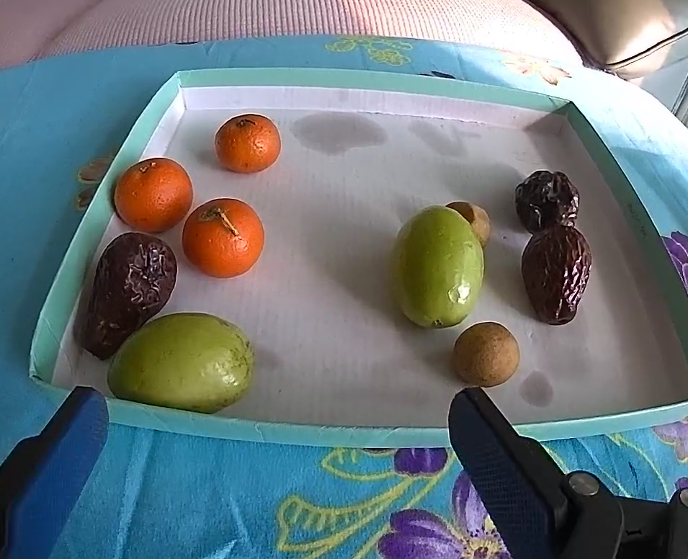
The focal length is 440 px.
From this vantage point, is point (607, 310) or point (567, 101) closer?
point (607, 310)

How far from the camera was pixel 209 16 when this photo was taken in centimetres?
42.1

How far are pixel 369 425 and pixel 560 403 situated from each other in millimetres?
87

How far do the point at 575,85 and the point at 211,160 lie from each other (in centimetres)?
36.4

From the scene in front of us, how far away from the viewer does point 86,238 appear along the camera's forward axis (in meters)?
0.176

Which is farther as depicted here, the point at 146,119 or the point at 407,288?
the point at 146,119

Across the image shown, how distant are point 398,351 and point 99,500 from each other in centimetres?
13.2

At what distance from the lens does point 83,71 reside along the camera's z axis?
324 millimetres

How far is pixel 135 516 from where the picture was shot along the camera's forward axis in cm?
12.8

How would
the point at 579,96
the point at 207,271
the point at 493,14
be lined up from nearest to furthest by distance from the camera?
the point at 207,271, the point at 579,96, the point at 493,14

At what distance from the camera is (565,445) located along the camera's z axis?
16.1 centimetres

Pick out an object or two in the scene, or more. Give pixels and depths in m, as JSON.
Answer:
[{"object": "teal tray", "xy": [349, 431], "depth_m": 0.132}]

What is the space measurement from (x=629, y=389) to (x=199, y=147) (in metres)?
0.278

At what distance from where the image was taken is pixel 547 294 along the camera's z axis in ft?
0.608

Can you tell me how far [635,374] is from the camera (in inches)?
7.18

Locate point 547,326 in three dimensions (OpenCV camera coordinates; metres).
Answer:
(0.098, 0.022, 0.195)

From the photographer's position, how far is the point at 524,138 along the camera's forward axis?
11.59 inches

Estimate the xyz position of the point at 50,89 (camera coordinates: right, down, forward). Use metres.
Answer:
(-0.257, -0.173, 0.304)
